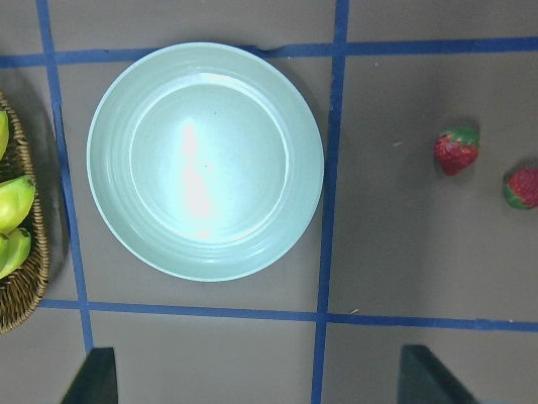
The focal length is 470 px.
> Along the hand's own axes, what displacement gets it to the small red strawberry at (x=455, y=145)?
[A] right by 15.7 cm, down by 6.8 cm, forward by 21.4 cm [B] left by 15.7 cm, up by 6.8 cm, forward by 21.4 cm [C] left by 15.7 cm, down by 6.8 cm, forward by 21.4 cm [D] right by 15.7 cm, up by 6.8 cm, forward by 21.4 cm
[D]
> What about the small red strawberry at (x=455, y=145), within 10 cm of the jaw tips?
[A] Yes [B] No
[B]
